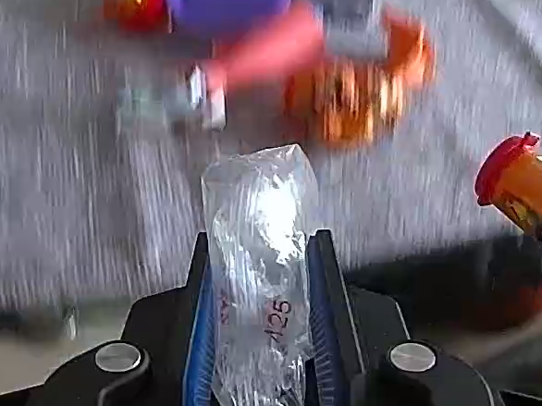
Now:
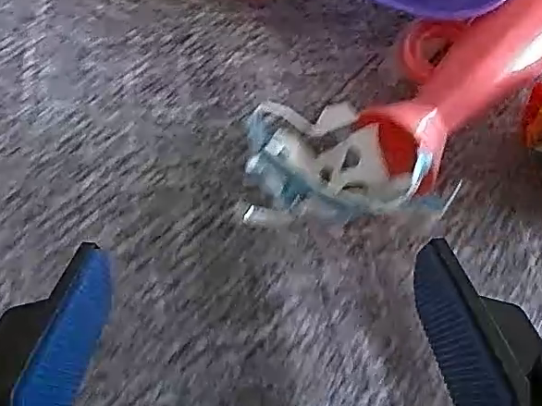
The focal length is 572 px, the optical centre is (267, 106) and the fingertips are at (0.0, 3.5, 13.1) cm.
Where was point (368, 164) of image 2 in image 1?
[180, 96]
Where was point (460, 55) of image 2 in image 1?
[237, 50]
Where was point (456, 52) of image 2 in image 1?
[235, 49]
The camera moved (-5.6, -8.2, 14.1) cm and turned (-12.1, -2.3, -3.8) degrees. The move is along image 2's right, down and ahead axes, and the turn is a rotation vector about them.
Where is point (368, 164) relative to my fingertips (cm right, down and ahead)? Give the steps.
Same point in image 1: (180, 96)
Lens distortion: small
Corrected for the turn = (180, 96) rotated by (12.1, 2.3, 3.8) degrees = (206, -32)
Parallax in y = -32 - 164 = -196 px
Pixels from centre = -32 - 106 = -138 px
Depth = (focal length × move down - pixels from centre × move ahead) / parallax = (572 × (-8.2) - (-138) × 14.1) / (-196) = (-4690.4 - (-1945.8)) / (-196) = -2744.6 / (-196) = 14.0 cm
Right of the camera = (x - centre x) × depth / focal length = (368 - 267) × 14.0 / 572 = 2.5 cm
Down from the camera = (y - centre y) × depth / focal length = (164 - 106) × 14.0 / 572 = 1.4 cm
Offset = (right, down, depth) - fingertips = (2.5, 1.4, 14.0) - (0.0, 3.5, 13.1) = (2.5, -2.1, 0.9) cm
Between the fingers? maybe
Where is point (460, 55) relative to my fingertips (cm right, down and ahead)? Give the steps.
Same point in image 1: (237, 50)
Lens distortion: small
Corrected for the turn = (237, 50) rotated by (12.1, 2.3, 3.8) degrees = (267, -77)
Parallax in x = 267 - 460 = -193 px
Pixels from centre = 267 - 267 = 0 px
Depth = (focal length × move right - pixels from centre × move ahead) / parallax = (572 × (-5.6) - 0 × 14.1) / (-193) = (-3203.2 - 0) / (-193) = -3203.2 / (-193) = 16.6 cm
Right of the camera ≈ 5.8 cm
Down from the camera ≈ -1.6 cm
Offset = (right, down, depth) - fingertips = (5.8, -1.6, 16.6) - (0.0, 3.5, 13.1) = (5.8, -5.1, 3.5) cm
Between the fingers? no
